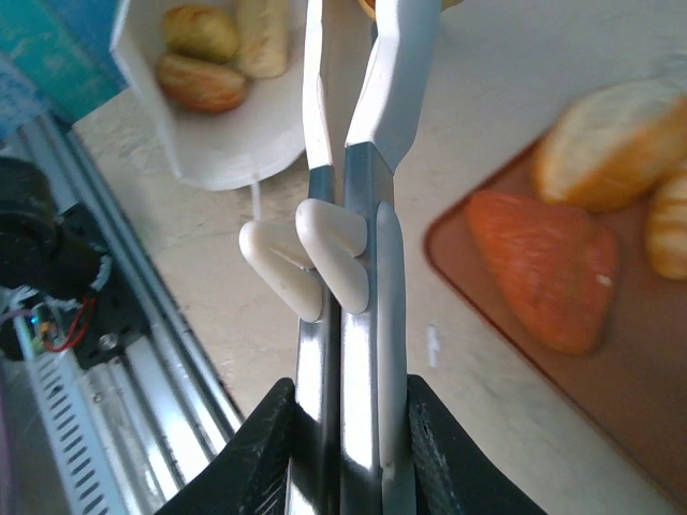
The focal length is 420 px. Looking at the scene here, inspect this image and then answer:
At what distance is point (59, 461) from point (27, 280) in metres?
0.155

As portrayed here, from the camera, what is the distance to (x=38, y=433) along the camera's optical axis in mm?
363

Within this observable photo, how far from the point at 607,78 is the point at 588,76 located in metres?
0.017

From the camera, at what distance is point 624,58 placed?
0.422 metres

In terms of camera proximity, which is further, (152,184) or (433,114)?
(152,184)

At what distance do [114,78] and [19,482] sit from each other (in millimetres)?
528

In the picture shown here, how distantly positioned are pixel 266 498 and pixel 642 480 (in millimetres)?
299

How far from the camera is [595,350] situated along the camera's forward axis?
0.300 meters

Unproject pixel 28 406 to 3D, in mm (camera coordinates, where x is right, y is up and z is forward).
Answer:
(-286, -137, 377)

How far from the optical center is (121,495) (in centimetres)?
32.6

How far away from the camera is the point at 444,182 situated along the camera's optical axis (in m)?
0.398

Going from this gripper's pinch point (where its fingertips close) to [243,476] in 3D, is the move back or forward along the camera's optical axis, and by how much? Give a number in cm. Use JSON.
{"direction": "back", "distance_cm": 3.9}

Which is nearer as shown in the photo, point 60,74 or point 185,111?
point 185,111

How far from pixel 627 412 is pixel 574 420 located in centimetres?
3.3

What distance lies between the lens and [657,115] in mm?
308

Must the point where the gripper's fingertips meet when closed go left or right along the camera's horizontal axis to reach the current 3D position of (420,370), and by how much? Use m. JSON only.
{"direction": "right", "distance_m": 0.057}

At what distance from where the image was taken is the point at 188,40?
0.448 metres

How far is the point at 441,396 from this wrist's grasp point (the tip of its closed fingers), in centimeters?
23.8

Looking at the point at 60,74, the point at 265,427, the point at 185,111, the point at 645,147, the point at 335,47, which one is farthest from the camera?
the point at 60,74

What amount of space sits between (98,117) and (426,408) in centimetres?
63.2

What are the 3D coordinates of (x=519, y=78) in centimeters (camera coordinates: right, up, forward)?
(18.4, 18.5, 43.9)

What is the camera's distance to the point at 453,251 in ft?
1.177

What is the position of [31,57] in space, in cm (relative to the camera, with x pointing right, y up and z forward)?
(-40.3, 25.6, 53.8)

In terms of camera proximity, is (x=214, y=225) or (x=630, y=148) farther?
(x=214, y=225)

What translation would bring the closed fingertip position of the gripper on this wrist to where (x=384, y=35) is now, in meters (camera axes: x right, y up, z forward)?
(0.009, 0.087, 0.008)

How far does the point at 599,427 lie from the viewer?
279mm

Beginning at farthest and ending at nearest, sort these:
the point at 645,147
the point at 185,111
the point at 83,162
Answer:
1. the point at 83,162
2. the point at 185,111
3. the point at 645,147
